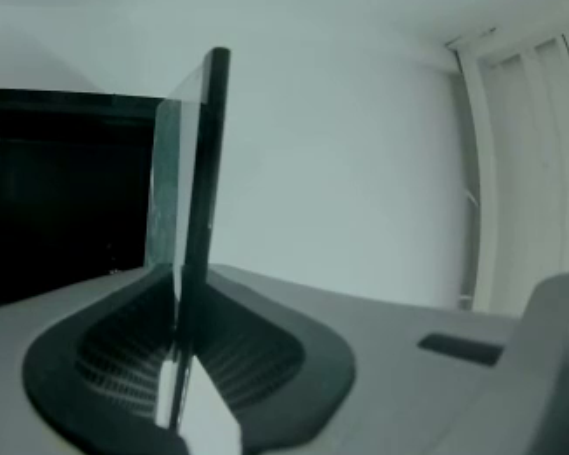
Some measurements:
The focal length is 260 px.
i need the depth for the spot at 93,44
Measure in m.
Approximately 0.507 m.
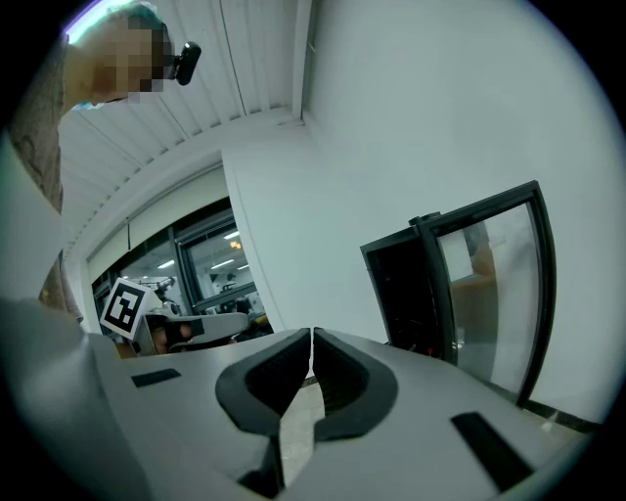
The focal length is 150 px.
i need the depth for the spot at 382,245
Measure in m.
Approximately 0.482 m.
